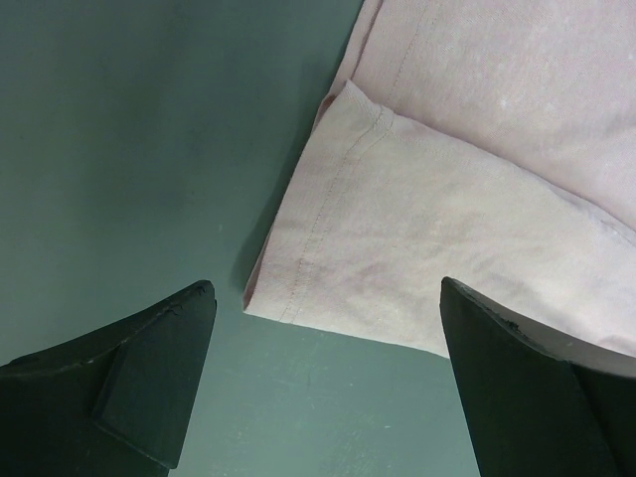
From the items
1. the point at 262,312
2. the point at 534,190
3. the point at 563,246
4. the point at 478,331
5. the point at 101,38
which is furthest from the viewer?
the point at 563,246

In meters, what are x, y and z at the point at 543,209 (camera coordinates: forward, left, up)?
(0.224, -0.128, 0.017)

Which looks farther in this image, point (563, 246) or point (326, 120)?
point (563, 246)

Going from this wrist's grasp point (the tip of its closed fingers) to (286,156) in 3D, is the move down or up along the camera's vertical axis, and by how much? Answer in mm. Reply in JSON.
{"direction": "up", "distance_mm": 58}

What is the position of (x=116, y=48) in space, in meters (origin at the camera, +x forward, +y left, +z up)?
(0.149, 0.080, 0.074)

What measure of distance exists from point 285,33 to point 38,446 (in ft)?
0.521

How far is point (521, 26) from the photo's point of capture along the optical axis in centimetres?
18.5

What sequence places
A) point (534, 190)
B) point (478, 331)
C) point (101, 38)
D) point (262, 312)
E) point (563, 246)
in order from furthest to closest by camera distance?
point (563, 246), point (534, 190), point (262, 312), point (101, 38), point (478, 331)

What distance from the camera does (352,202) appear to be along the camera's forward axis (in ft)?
0.635

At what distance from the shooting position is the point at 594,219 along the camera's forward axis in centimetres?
23.7

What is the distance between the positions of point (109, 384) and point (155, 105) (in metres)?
0.120

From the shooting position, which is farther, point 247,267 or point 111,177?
point 247,267

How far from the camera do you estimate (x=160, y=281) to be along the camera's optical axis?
18.7 cm

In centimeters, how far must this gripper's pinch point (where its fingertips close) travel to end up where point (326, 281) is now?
5.4

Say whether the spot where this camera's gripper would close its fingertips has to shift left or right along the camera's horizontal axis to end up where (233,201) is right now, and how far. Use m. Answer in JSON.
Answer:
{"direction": "left", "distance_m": 0.043}

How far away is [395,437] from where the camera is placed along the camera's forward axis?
26.8 centimetres

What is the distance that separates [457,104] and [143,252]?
0.550 ft

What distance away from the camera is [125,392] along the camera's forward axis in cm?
8.5

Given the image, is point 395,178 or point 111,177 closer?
point 111,177

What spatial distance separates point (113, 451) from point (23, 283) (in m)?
0.129

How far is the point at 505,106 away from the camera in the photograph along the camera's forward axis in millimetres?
197

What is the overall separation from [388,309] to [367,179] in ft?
0.254

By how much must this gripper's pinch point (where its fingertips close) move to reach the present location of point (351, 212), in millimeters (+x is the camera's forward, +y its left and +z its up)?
(46, -13, 33)

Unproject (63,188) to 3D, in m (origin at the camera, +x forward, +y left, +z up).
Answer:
(0.162, 0.109, 0.021)

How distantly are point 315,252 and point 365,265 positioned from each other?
30 mm

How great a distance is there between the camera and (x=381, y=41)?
171 mm

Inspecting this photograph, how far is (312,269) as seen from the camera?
0.198 m
